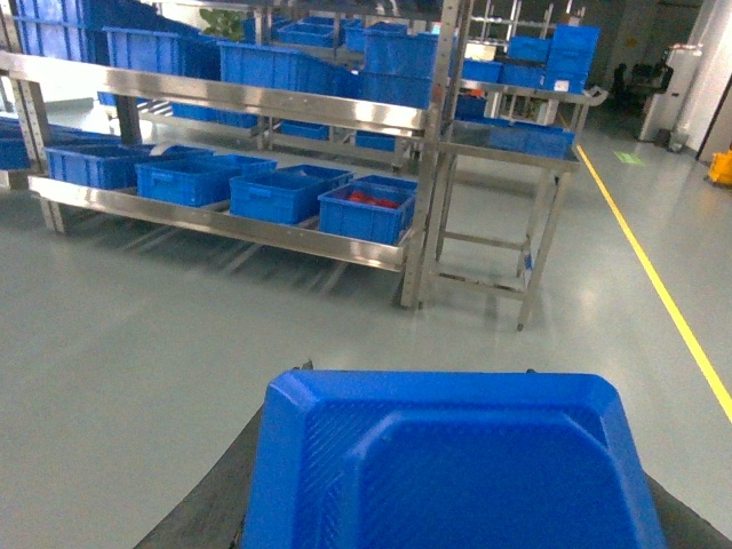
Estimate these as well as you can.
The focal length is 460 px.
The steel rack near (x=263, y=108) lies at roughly 1.76m from the camera.
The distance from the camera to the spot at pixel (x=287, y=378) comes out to 0.08m.
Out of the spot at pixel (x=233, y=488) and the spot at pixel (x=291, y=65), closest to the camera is the spot at pixel (x=233, y=488).
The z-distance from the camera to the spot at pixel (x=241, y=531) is 0.07m.
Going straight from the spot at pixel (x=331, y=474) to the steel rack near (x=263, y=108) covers 1.89m.
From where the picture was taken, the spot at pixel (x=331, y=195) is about 2.07m away.
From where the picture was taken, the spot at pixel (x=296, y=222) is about 2.07m away.
